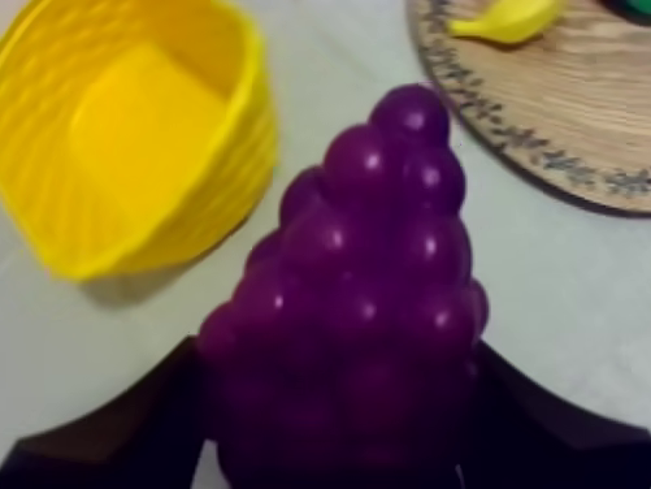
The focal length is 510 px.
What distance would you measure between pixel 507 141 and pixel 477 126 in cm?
2.3

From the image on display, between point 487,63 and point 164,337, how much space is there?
0.318 metres

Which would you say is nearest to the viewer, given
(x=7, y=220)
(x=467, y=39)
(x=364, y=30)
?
(x=467, y=39)

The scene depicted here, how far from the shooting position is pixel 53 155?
381 mm

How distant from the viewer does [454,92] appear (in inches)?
13.29

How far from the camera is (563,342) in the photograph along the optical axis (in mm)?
307

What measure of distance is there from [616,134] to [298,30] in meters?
0.262

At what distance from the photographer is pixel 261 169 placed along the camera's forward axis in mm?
329

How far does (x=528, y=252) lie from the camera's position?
32.2 centimetres

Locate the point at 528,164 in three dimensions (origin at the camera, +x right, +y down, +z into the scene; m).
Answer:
(0.137, -0.054, 0.318)

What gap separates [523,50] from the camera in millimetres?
340

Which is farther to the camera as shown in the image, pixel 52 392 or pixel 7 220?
pixel 7 220

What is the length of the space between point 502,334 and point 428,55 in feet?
0.673

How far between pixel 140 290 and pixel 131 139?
12.8 cm

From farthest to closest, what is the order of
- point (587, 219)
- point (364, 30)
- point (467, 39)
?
point (364, 30)
point (467, 39)
point (587, 219)

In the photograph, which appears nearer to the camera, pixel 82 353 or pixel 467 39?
pixel 467 39

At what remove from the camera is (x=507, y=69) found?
0.338 m

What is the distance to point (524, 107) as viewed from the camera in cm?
32.9

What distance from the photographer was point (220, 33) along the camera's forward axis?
0.309 meters

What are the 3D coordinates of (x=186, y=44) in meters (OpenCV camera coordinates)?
(-0.115, -0.166, 0.383)

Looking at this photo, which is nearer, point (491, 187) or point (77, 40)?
point (491, 187)

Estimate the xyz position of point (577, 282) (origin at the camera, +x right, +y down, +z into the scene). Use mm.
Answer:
(172, 26, 311)

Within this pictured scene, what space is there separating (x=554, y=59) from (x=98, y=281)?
404 mm
